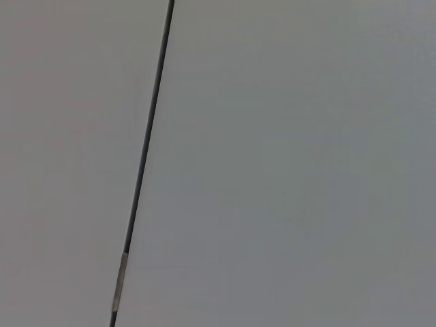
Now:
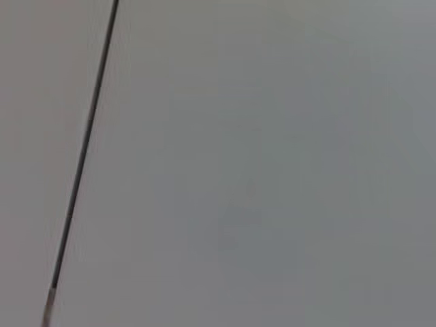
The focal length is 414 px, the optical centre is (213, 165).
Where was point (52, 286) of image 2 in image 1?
[124, 251]
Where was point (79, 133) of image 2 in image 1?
[145, 106]
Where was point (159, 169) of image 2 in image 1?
[222, 139]
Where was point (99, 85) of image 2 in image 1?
[163, 59]
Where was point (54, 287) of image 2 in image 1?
[126, 252]
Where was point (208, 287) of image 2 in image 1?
[272, 254]
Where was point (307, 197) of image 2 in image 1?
[372, 166]
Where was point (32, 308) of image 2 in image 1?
[107, 271]
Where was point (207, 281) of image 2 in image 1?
[270, 249]
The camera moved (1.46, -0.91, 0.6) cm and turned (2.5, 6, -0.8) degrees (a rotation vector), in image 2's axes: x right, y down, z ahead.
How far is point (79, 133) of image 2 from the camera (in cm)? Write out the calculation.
Match in image 1: (145, 106)
Lens distortion: small
With the camera's turn undone = (145, 106) rotated by (-2.5, -6, 0.8) degrees = (101, 122)
Parallax in x = 101 - 79 = 22 px
Pixels from centre = 101 - 213 = -112 px
Depth = (focal length * move right - pixels from centre * move ahead) / parallax = (414 * 1.46 - (-112) * 0.6) / 22 = (604.44 - (-67.2)) / 22 = 671.64 / 22 = 30.5 cm
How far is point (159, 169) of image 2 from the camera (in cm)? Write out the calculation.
Match in image 1: (222, 139)
Lens distortion: small
With the camera's turn undone = (222, 139) rotated by (-2.5, -6, 0.8) degrees = (179, 157)
Parallax in x = 179 - 159 = 20 px
Pixels from centre = 179 - 213 = -34 px
Depth = (focal length * move right - pixels from centre * move ahead) / parallax = (414 * 1.46 - (-34) * 0.6) / 20 = (604.44 - (-20.4)) / 20 = 624.84 / 20 = 31.2 cm
